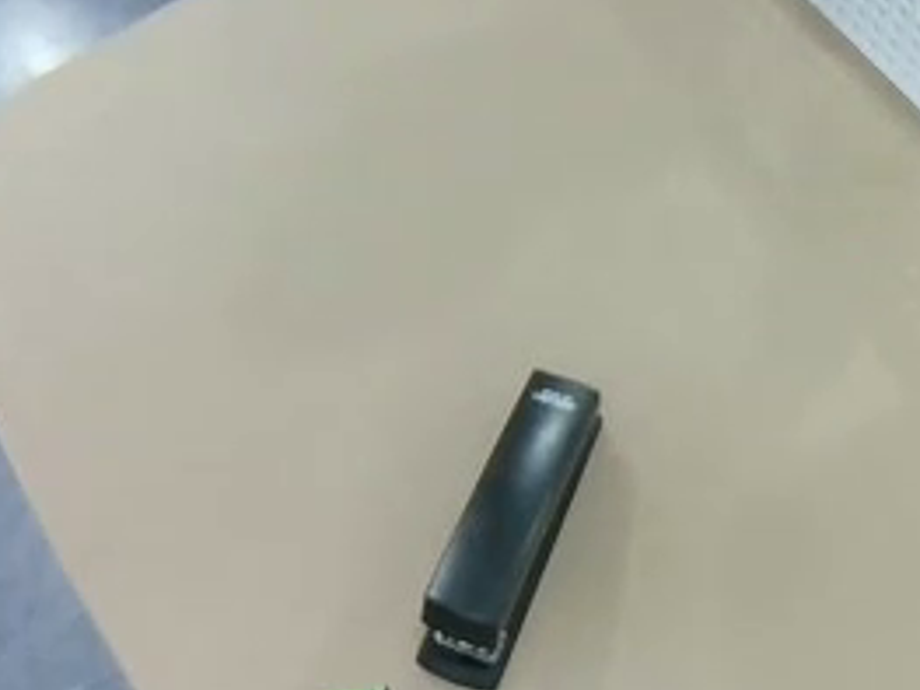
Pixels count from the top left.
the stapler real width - 1.3in
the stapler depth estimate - 17.5in
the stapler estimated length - 4.7in
